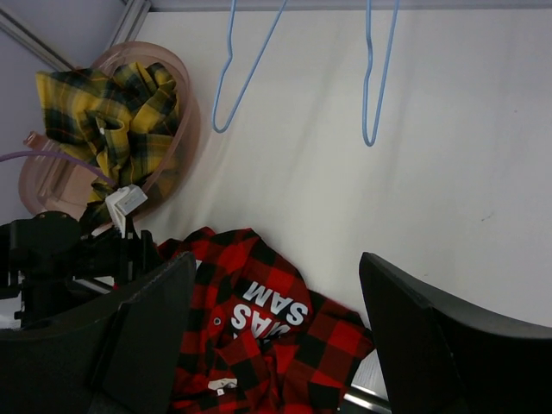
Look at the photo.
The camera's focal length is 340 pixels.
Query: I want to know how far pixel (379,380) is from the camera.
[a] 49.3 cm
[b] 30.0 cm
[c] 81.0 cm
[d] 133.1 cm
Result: a
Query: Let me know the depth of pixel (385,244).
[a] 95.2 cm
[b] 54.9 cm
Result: b
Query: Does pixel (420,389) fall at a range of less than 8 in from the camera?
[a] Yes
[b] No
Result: a
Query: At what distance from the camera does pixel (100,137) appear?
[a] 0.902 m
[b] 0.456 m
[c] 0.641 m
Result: c
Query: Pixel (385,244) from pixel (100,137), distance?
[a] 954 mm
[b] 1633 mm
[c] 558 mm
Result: c
